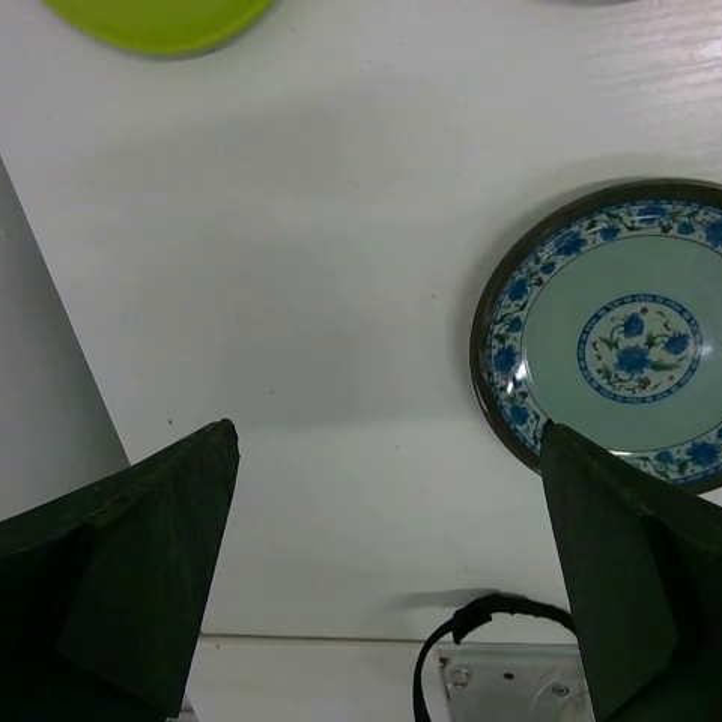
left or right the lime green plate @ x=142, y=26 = left
